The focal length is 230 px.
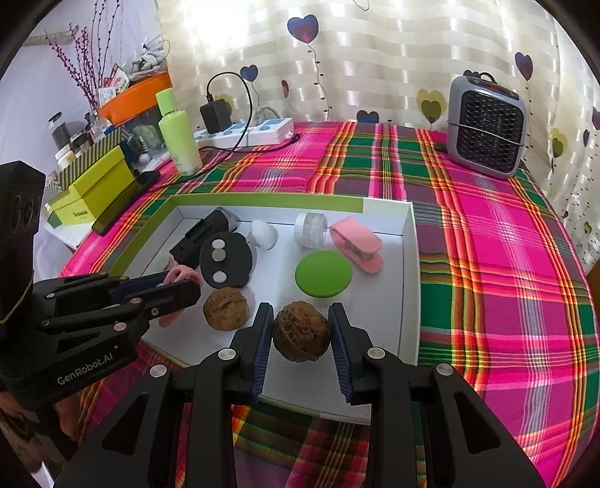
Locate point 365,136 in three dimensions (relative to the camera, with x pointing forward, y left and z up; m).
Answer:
(0.339, -0.113, 0.193)

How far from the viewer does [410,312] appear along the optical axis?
118 mm

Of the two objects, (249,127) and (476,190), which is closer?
(476,190)

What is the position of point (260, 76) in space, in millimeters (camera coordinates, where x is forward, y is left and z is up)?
(418, 87, 407)

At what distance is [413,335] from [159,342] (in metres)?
0.18

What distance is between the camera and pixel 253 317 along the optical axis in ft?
0.51

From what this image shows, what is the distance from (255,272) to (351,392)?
0.13 meters

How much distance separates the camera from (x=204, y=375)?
6.5 cm

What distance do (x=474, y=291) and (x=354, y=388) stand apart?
0.13m

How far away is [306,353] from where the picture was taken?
0.10m

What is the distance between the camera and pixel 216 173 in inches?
12.52

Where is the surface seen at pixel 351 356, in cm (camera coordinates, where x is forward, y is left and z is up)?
(7.7, -1.9, -3.8)

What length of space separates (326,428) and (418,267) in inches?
4.12

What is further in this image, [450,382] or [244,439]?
[244,439]

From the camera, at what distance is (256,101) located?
0.48 m

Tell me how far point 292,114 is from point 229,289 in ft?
1.47

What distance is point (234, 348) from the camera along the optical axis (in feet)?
0.27

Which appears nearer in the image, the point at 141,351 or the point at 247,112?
the point at 141,351

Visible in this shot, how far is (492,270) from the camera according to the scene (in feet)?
0.46

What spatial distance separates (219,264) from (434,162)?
0.30 m

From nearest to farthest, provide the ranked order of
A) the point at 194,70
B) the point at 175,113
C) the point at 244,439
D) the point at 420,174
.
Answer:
the point at 244,439 → the point at 420,174 → the point at 175,113 → the point at 194,70

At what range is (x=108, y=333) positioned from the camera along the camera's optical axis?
0.07 metres

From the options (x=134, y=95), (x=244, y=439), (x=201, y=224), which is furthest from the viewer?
(x=134, y=95)
